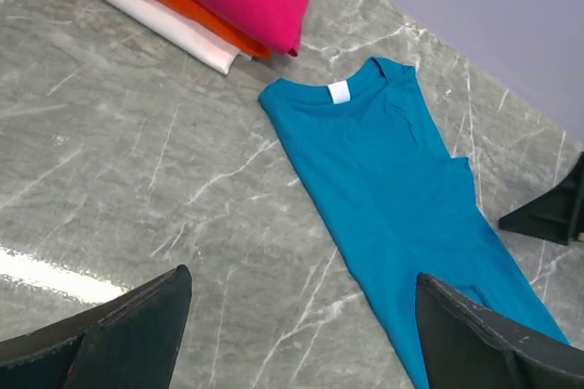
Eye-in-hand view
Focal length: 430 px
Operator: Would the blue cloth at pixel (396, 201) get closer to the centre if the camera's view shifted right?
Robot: yes
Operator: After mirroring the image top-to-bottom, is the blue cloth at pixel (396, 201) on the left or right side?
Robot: right
